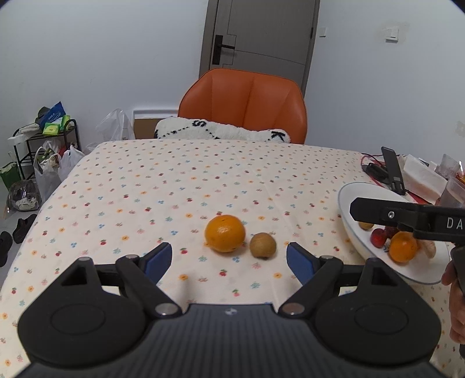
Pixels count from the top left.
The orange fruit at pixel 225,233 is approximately 3.9 cm in width.
